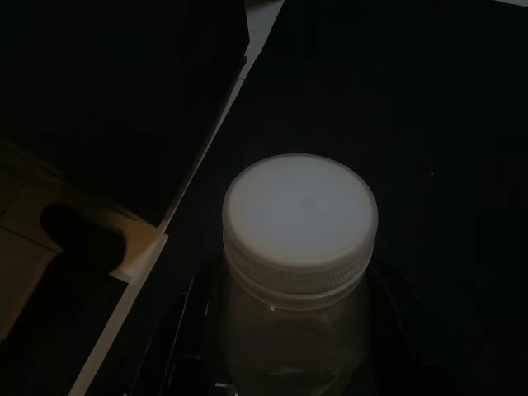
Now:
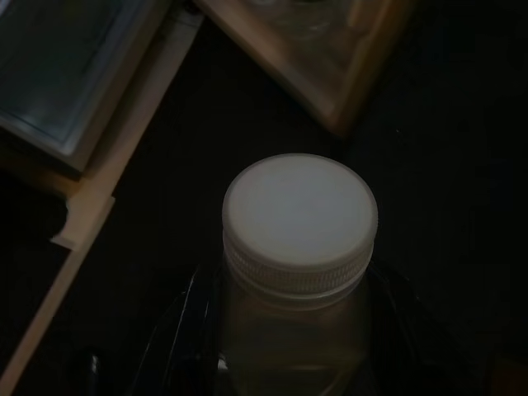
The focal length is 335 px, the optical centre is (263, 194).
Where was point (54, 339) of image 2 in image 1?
[113, 367]
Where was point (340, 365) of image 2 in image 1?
on the gripper
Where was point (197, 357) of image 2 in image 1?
on the gripper
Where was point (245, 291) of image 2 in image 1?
on the gripper
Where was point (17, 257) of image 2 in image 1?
[80, 289]
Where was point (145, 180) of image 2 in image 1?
[196, 219]
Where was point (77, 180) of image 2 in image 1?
[133, 218]
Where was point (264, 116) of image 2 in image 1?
hidden
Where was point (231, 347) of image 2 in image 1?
on the gripper
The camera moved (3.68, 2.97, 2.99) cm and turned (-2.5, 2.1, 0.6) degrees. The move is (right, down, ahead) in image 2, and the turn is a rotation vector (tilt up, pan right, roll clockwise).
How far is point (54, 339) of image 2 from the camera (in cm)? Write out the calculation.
In image 1: (113, 367)
Lens distortion: small
Without the rotation = (113, 367) rotated by (2.5, -2.1, -0.6) degrees = (103, 353)
Parallax in x = 103 - 54 = 49 px
Pixels from centre = 103 - 263 = -160 px
Depth = (focal length × move right - pixels from centre × move ahead) / parallax = (335 × 3.68 - (-160) × 2.99) / 49 = (1232.8 - (-478.4)) / 49 = 1711.2 / 49 = 34.9 cm
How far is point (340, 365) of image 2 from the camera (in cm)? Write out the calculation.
In image 1: it moves with the camera, so can't triangulate
Depth ≈ 8.1 cm
